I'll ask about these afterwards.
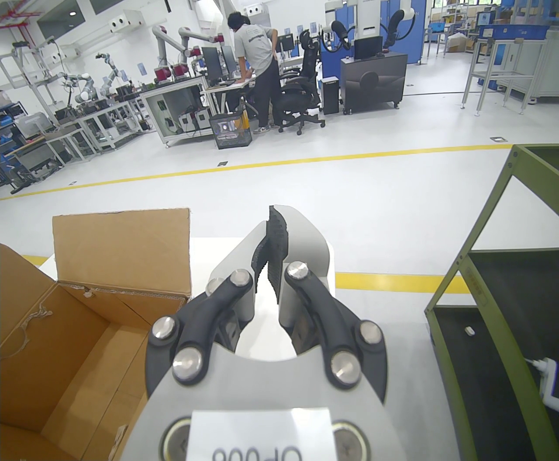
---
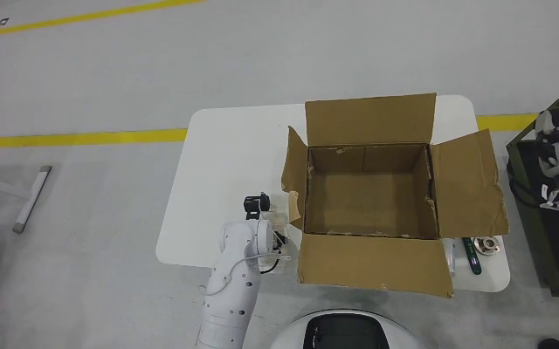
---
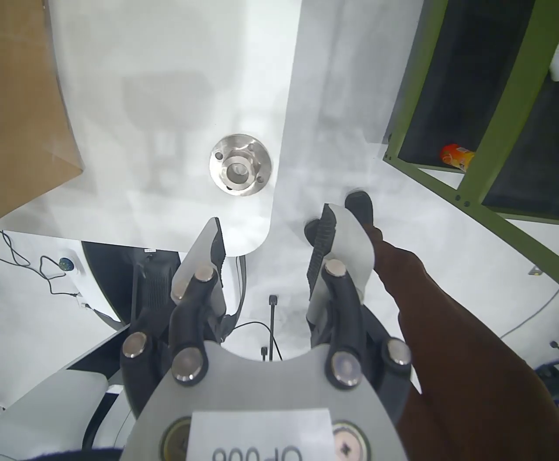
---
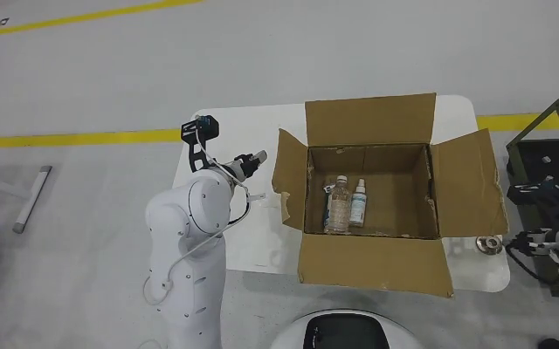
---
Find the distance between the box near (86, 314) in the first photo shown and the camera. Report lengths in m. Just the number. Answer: 0.40
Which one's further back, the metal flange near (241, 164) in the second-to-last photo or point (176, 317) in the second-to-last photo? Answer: metal flange near (241, 164) in the second-to-last photo
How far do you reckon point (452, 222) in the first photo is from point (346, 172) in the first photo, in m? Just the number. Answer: 0.88
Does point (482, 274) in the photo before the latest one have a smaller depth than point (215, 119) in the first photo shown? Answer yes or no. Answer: yes
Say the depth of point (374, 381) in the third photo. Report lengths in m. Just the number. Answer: 0.06
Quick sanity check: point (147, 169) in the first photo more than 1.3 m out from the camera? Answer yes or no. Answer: yes
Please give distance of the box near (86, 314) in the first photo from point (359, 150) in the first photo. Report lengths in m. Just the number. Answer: 2.28
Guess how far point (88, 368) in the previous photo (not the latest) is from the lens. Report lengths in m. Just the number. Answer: 0.53
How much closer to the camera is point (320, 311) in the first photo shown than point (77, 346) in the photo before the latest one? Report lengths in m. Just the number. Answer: 1.40
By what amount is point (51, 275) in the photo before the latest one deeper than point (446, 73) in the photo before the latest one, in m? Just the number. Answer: 0.60
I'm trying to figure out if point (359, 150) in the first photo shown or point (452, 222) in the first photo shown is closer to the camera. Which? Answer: point (452, 222) in the first photo shown
